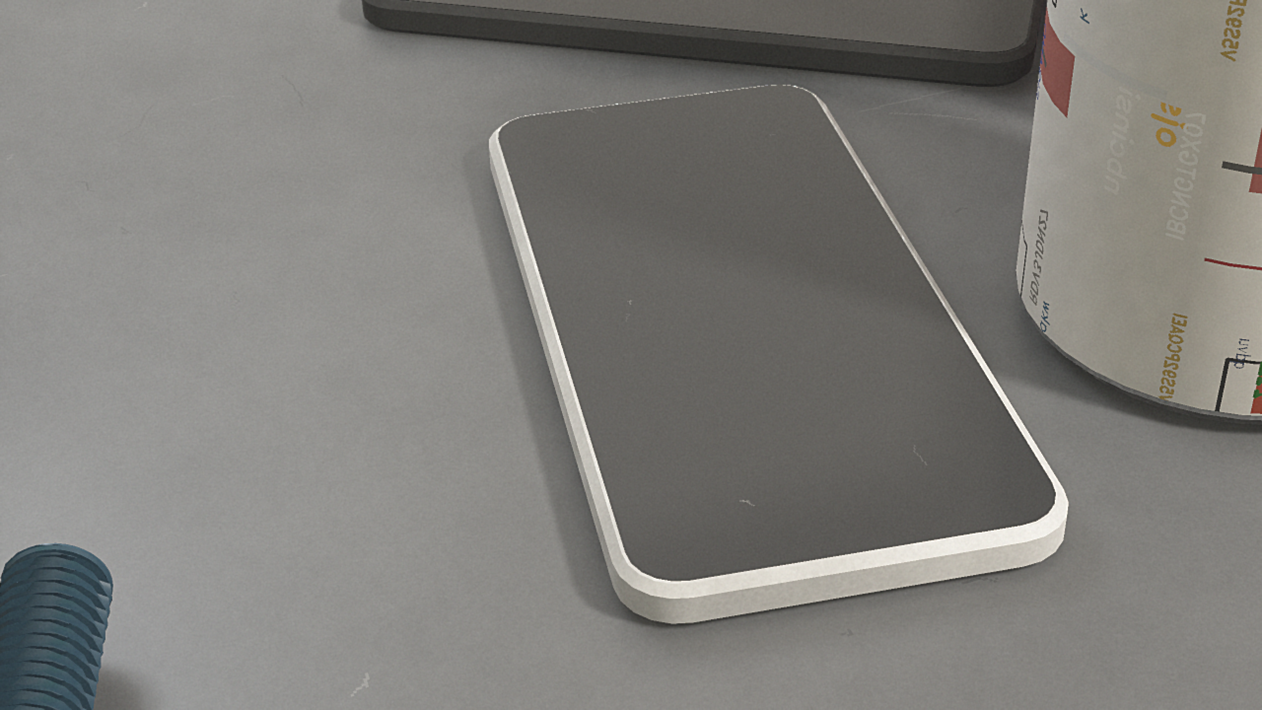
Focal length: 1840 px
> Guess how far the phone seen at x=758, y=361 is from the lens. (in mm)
Roughly 308 millimeters.
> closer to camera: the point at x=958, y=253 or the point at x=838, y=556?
The point at x=838, y=556.
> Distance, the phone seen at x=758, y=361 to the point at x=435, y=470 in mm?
Roughly 57 millimeters.
